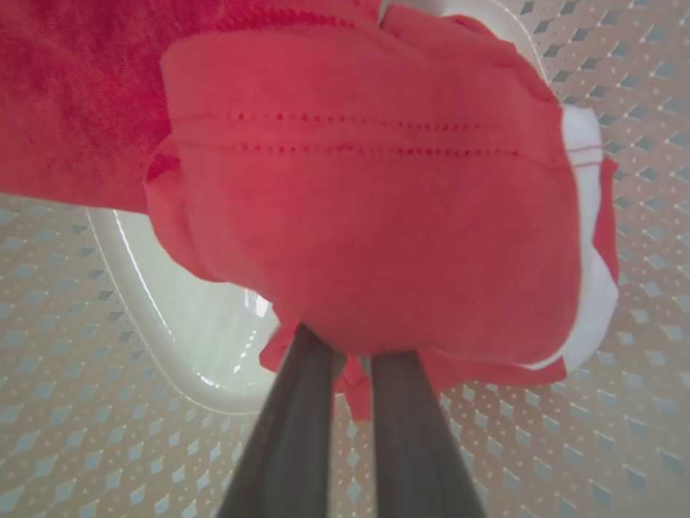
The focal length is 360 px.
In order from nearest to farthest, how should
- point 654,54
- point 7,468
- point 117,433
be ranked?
point 654,54, point 7,468, point 117,433

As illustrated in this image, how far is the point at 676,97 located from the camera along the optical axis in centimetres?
11.0

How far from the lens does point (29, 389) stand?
157 millimetres

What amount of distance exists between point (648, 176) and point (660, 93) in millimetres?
31

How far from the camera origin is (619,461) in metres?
0.118

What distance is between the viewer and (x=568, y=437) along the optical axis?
0.136 metres

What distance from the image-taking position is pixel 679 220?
0.405 feet

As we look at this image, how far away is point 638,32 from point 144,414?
27.1 cm

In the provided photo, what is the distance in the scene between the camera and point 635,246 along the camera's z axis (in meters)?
0.146

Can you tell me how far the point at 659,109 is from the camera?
0.386ft

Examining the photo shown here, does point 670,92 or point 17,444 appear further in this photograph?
point 17,444

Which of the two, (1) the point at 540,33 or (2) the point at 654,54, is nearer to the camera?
(2) the point at 654,54

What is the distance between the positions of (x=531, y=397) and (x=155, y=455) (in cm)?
18.3

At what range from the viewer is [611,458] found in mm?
120

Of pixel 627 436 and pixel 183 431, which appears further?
pixel 183 431

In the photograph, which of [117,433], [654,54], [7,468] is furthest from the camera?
[117,433]

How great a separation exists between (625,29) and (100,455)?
0.276 m

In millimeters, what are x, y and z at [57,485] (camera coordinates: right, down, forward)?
(-119, 94, 150)

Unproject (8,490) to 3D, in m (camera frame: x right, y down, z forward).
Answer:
(-0.127, 0.088, 0.136)

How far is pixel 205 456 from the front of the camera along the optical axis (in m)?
0.192

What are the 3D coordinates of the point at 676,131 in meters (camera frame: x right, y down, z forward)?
(0.114, -0.044, 0.115)

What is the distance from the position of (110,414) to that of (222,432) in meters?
0.057

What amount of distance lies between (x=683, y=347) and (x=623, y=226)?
5.3 centimetres
